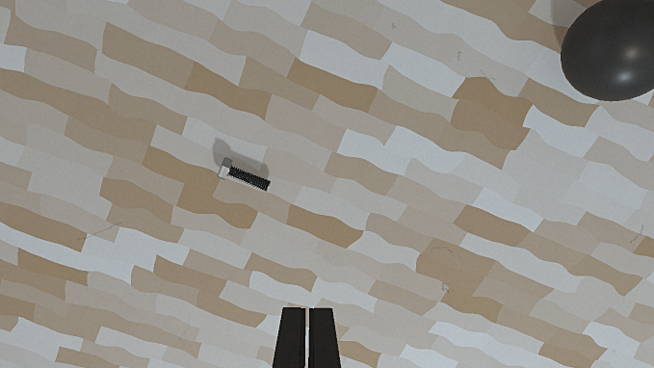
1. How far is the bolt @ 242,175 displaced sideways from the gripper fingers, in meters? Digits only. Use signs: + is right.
-0.031
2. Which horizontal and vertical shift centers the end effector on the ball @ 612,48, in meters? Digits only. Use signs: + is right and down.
[0.108, -0.069]
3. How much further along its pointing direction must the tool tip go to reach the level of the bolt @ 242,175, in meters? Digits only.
0.095
